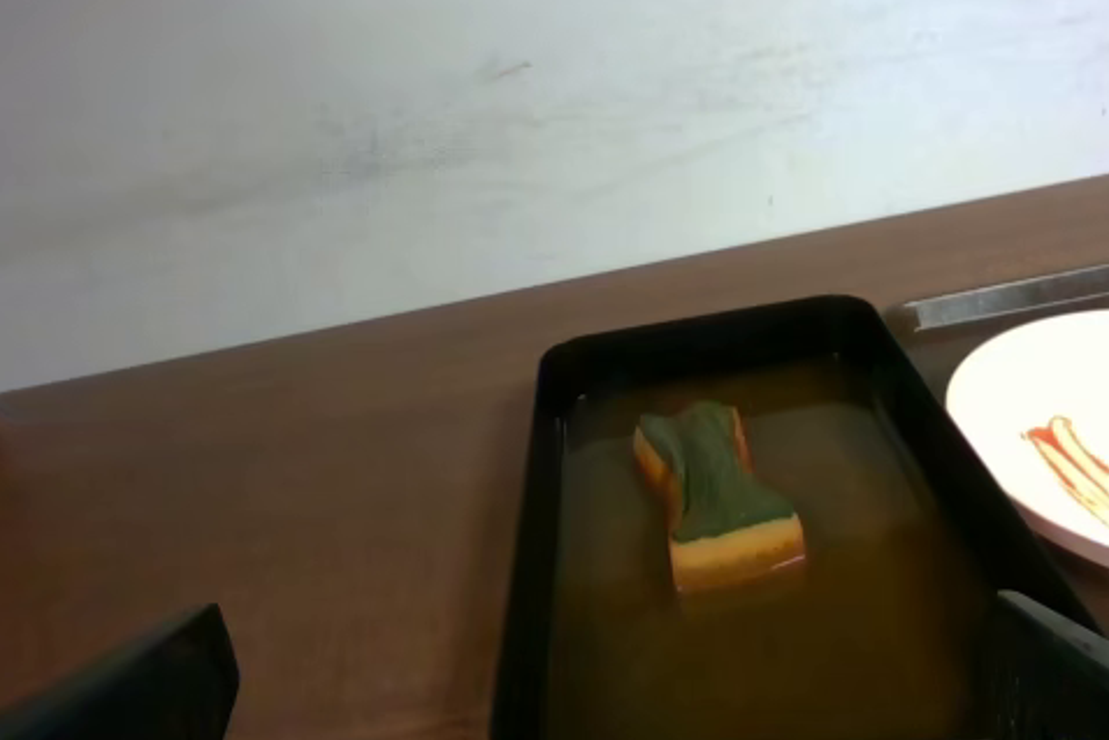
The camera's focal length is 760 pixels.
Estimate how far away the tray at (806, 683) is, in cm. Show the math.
Real span ≈ 20.0 cm
Edges: (517, 542), (1032, 539)
Span in pixels = sqrt((1032 - 517)^2 + (542 - 539)^2) = 515 px
Depth = focal length * real span / span in pixels = 760 * 20.0 / 515 = 29.5 cm
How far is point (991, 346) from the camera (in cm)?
38.9
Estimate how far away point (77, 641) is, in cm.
36.6
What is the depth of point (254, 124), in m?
0.562
